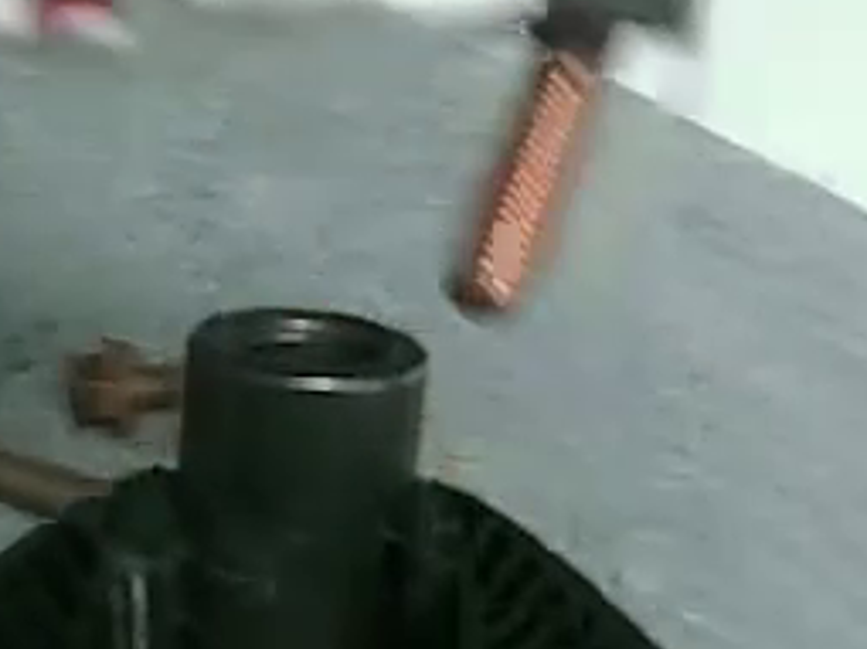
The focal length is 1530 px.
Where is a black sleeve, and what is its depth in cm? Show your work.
Location: (304, 402)
Endpoints: (111, 540), (401, 575)
Apparent span = √((401 - 111)² + (575 - 540)²) = 292 px
Actual span ≈ 2.2 cm
Depth = focal length × actual span / apparent span = 1530 × 2.2 / 292 = 11.5 cm
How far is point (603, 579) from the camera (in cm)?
31.2
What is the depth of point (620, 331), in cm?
39.4
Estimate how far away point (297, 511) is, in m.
0.113
